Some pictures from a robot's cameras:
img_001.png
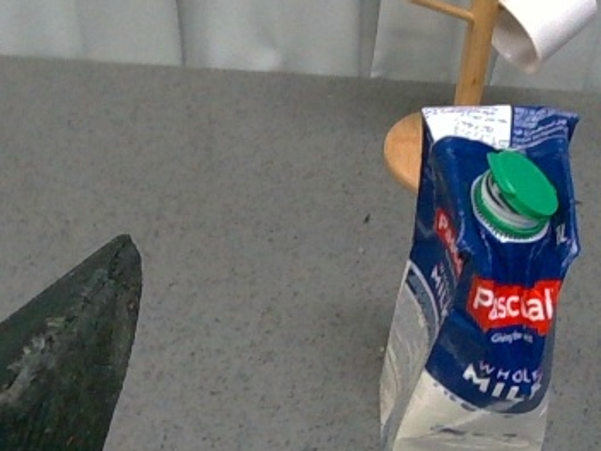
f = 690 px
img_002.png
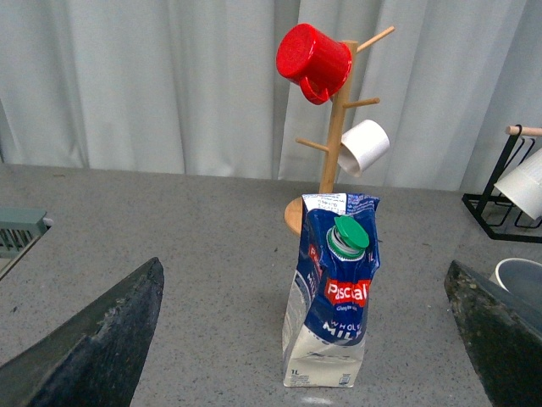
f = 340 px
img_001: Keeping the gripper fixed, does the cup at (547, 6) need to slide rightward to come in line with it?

No.

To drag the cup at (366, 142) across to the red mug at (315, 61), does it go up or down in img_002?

Up.

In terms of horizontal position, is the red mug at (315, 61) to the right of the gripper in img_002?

Yes.

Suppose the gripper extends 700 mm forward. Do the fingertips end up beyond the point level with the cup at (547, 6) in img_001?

Yes.

